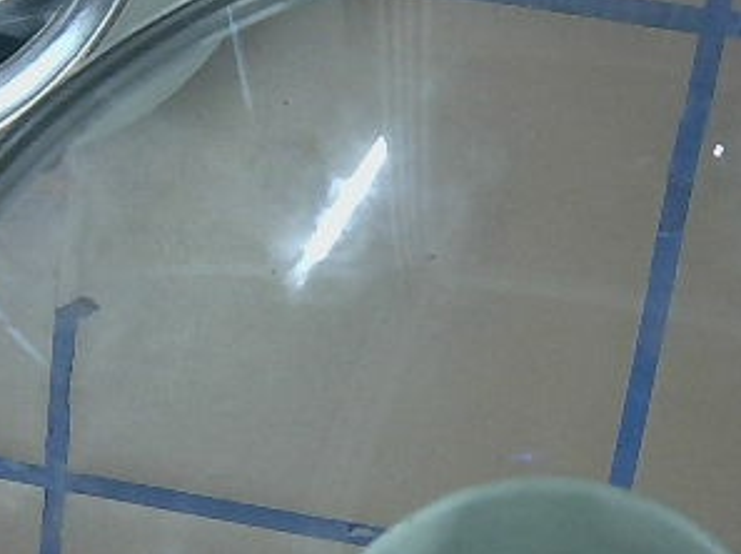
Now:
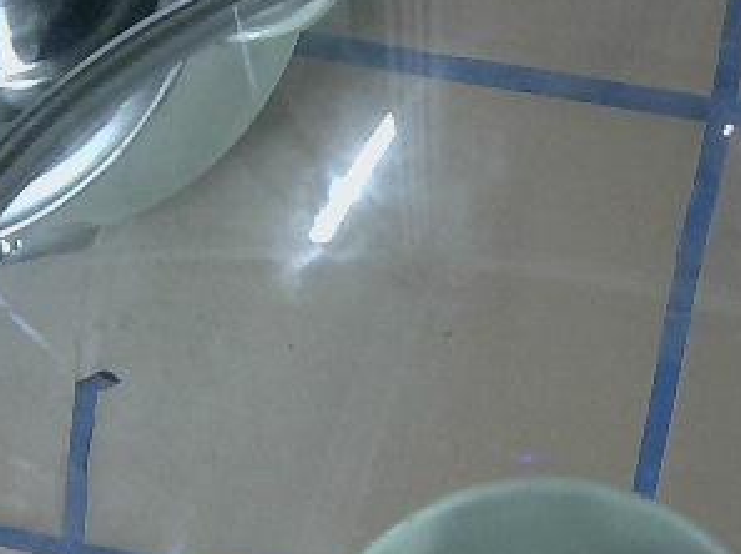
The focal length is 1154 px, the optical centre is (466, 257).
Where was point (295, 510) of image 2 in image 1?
[277, 439]
